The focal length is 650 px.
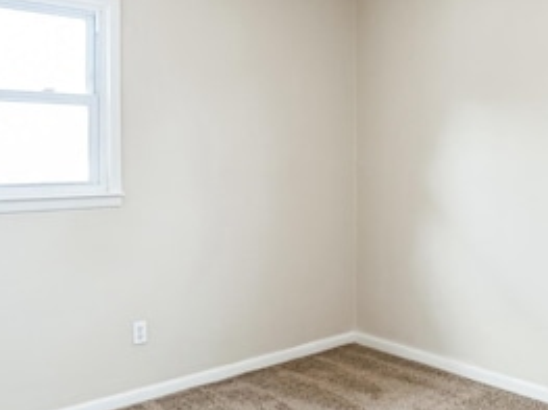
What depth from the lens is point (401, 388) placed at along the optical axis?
3598 millimetres

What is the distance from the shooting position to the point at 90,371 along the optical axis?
3542mm

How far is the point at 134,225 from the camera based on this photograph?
361 cm

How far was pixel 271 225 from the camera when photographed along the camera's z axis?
161 inches

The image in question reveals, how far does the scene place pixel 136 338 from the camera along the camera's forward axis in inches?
144

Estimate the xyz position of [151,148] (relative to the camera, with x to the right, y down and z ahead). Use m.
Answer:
(-0.62, -0.31, 3.63)

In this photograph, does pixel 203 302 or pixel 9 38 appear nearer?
pixel 9 38

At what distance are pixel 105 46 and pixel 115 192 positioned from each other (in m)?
0.74

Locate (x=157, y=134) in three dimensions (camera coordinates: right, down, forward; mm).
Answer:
(-591, -386, 3641)

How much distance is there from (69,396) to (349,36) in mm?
2687

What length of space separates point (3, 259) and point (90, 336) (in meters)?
0.57

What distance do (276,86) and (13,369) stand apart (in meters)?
2.02

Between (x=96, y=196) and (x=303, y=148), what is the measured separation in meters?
1.31

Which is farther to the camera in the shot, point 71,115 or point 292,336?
point 292,336

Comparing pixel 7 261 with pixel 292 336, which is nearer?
pixel 7 261

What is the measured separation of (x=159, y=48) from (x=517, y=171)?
6.67 ft

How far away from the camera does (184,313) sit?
12.5ft

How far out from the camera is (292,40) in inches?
161

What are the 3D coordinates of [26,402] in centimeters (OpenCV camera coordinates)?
(-111, 91, 337)

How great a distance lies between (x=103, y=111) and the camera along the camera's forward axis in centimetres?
349

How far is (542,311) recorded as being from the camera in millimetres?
3243
